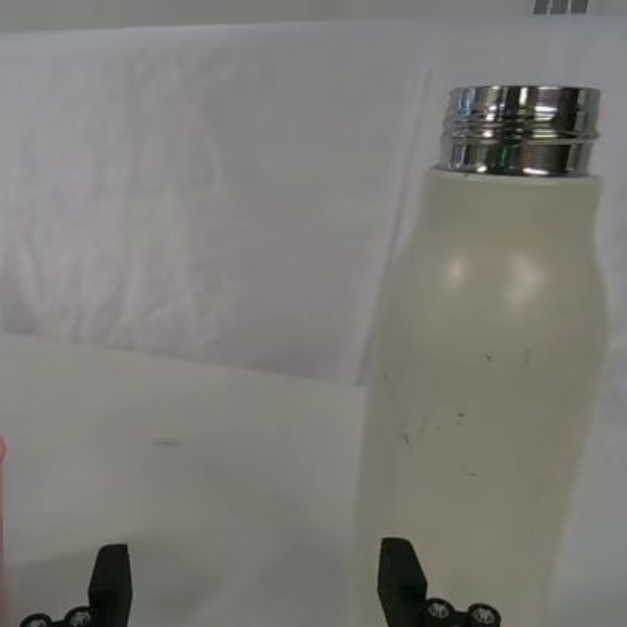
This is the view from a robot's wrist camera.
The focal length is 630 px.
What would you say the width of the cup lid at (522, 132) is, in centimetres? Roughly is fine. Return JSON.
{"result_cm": 2}

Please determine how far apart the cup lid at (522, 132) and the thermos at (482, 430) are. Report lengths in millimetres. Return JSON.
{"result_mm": 81}

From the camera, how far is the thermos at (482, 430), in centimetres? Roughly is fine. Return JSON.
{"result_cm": 17}

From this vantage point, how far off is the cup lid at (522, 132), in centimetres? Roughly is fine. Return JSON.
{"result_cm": 16}

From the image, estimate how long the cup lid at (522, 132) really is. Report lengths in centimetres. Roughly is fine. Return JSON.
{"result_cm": 4}

